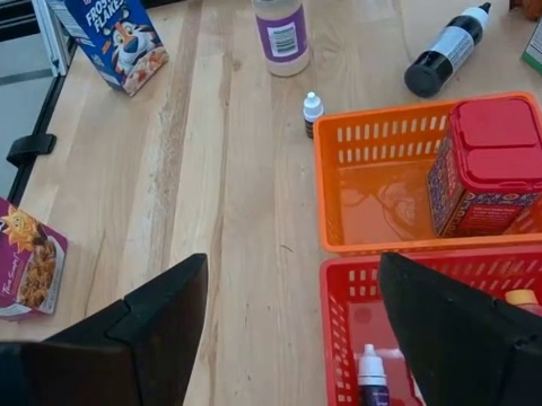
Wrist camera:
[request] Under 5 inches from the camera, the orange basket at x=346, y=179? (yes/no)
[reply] No.
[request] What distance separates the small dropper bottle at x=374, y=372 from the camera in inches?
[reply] 9.1
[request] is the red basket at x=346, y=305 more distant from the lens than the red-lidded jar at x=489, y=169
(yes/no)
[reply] Yes.
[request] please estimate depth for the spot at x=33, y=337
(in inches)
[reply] 12.0
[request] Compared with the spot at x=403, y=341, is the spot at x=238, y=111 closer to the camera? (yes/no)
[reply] No.
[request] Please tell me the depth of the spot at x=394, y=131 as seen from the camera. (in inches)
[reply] 11.4
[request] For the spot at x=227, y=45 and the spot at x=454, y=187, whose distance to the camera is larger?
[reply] spot at x=227, y=45
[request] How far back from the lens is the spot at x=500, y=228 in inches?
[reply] 9.5
